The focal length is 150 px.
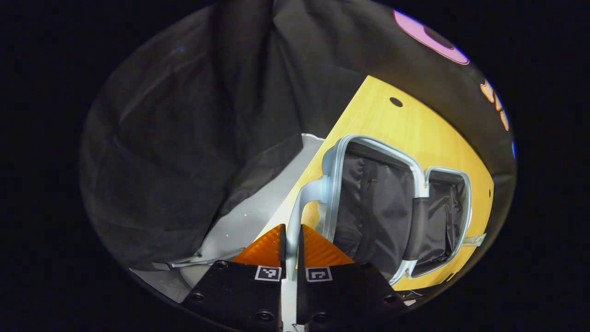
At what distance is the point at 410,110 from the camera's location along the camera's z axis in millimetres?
337

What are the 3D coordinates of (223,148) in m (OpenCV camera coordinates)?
(-0.320, -0.099, 0.600)

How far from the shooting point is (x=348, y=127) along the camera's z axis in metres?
0.31

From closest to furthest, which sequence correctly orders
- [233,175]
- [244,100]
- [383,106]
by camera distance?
[383,106] < [244,100] < [233,175]

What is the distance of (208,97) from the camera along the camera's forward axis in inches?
15.28

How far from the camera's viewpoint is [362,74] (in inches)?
17.96

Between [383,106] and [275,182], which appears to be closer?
[383,106]

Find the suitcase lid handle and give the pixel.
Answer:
[299,210]

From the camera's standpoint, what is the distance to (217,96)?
41.6 centimetres

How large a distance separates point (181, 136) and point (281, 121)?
1.733 feet

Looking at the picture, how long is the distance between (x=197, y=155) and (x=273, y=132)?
1.432 ft

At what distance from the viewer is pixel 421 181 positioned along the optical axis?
178 mm

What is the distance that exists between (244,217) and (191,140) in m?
0.75

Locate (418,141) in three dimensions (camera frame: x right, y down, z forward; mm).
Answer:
(343, -83, 294)

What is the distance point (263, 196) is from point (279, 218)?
84.0 cm

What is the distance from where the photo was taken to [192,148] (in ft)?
1.51

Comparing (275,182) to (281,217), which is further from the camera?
(275,182)

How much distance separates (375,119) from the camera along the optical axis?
0.32 metres
